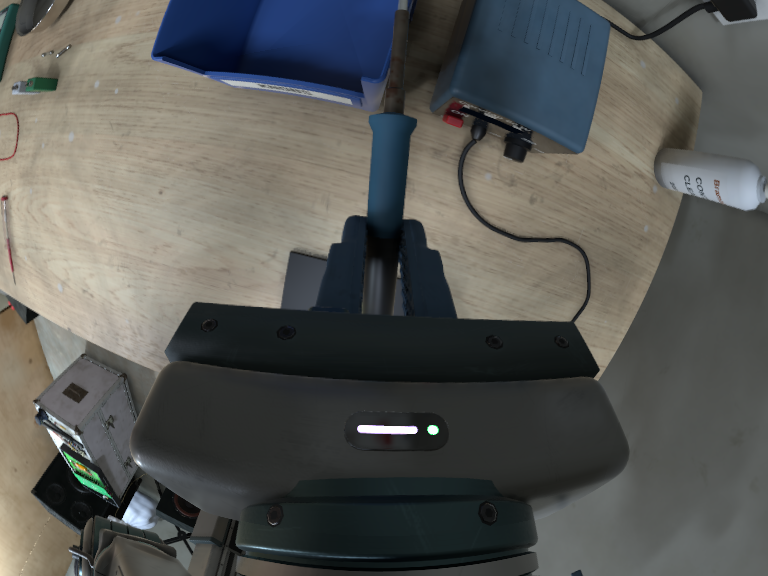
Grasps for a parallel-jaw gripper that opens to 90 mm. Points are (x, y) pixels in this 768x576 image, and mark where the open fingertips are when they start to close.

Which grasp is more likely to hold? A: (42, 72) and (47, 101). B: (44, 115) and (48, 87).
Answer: A

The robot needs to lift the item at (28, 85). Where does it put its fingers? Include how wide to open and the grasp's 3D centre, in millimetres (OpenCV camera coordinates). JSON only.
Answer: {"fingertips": [[42, 99], [48, 71]], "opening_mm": 39, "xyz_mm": [-444, -266, 172]}

